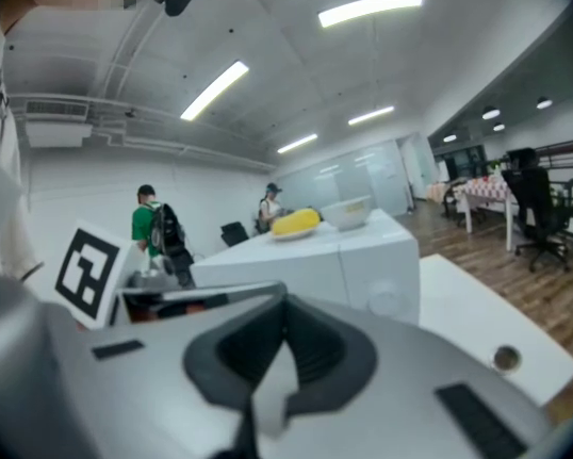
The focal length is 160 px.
Which is further into the scene, pixel (366, 134) or pixel (210, 76)? Answer in a sentence.
Answer: Measured from the camera, the farther of pixel (366, 134) and pixel (210, 76) is pixel (366, 134).
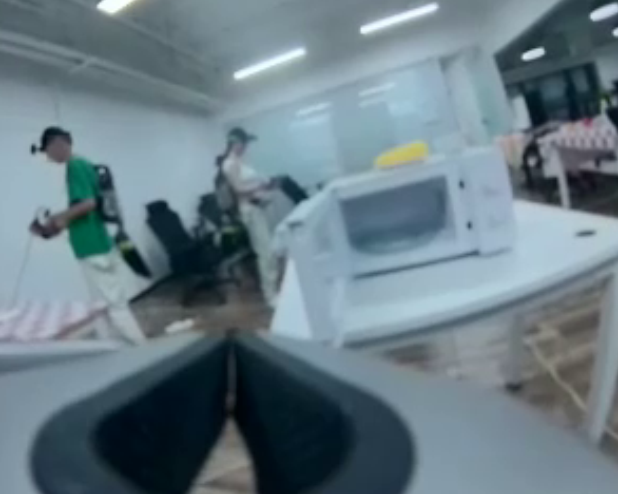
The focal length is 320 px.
Which is further into the scene, pixel (155, 129) or pixel (517, 77)? Answer in a sentence.
Answer: Measured from the camera, the farther of pixel (155, 129) and pixel (517, 77) is pixel (517, 77).
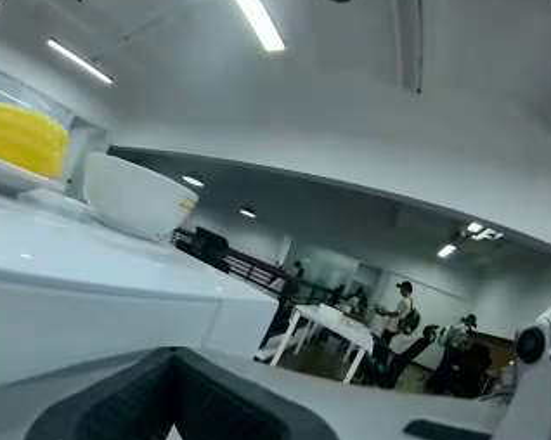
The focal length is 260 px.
Which is further into the scene, pixel (37, 170) or pixel (158, 101)? Answer in a sentence.
Answer: Measured from the camera, the farther of pixel (37, 170) and pixel (158, 101) is pixel (158, 101).
